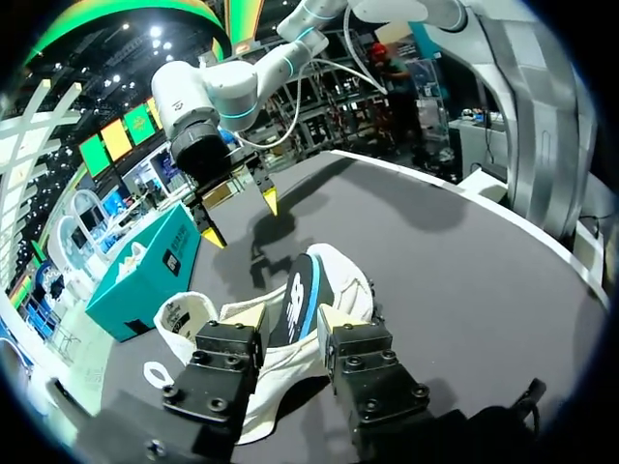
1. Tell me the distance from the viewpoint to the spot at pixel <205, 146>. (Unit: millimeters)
Approx. 219 millimeters
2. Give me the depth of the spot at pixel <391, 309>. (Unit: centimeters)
Approx. 22.0 centimeters
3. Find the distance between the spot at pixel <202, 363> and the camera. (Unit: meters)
Approx. 0.061 meters
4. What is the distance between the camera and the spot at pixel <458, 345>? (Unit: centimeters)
Approx. 14.3 centimeters
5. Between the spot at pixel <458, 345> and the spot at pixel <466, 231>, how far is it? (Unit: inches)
Approx. 7.4 inches
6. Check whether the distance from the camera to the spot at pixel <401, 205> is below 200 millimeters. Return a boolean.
False
